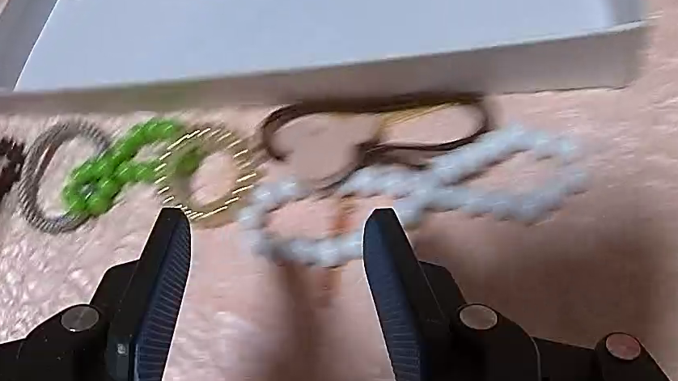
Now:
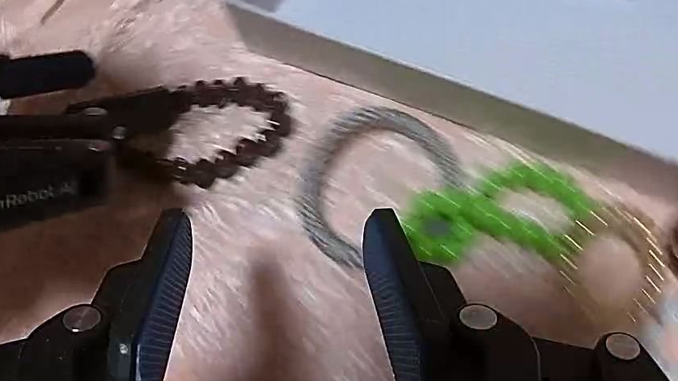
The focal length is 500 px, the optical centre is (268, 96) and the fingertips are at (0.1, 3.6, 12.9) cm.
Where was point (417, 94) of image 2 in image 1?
[89, 103]
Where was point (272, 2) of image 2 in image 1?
[11, 80]
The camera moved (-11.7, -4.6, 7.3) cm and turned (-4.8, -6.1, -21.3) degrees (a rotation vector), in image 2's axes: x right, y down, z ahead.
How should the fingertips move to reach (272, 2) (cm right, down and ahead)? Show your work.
Same point in image 1: (11, 80)
Lens distortion: too large to triangulate
Estimated depth ≈ 22.7 cm
Right of the camera = (x − centre x) × depth / focal length = (272 − 268) × 22.7 / 500 = 0.2 cm
Down from the camera = (y − centre y) × depth / focal length = (2 − 96) × 22.7 / 500 = -4.3 cm
Offset = (right, down, depth) − fingertips = (0.2, -4.3, 22.7) − (0.1, 3.6, 12.9) = (0.1, -7.9, 9.8) cm
Between the fingers? no
